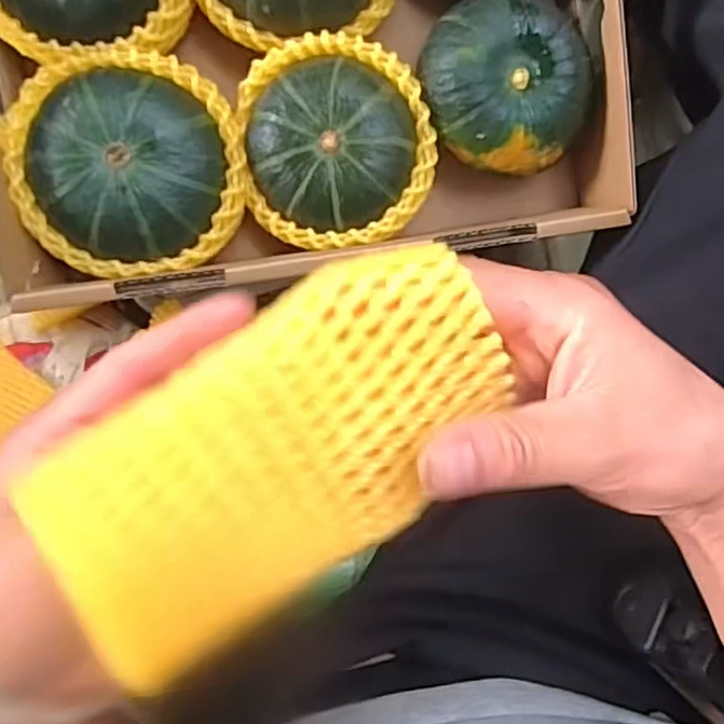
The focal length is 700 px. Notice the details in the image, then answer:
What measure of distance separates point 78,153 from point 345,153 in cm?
14.3

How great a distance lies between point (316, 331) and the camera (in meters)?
0.205

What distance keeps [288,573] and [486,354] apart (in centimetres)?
8.7

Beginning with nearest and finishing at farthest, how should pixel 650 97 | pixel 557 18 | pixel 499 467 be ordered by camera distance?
pixel 499 467
pixel 557 18
pixel 650 97

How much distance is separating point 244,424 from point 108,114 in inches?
10.02

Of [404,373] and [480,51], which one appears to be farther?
[480,51]

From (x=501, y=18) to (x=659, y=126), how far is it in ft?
0.665

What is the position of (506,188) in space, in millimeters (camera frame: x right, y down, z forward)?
(97, -115, 449)

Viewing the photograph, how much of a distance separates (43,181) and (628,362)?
326 millimetres

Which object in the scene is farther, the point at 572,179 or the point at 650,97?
the point at 650,97

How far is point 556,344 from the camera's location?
21.3 cm

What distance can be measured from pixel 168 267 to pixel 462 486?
27.0 centimetres

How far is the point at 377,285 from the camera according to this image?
20.4 cm

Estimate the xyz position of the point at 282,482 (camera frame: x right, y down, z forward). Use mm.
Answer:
(-22, 34, 203)

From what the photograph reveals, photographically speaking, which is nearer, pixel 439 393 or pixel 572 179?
pixel 439 393

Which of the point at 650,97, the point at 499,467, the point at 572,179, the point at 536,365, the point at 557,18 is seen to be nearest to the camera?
the point at 499,467

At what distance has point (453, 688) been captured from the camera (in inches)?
11.94

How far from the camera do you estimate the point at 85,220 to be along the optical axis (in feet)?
1.280

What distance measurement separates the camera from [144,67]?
1.279ft

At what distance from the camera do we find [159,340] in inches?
9.44

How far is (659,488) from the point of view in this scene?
0.205 metres

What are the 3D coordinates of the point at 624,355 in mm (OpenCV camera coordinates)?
(81, -2, 208)

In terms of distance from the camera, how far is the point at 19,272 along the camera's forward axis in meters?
0.398
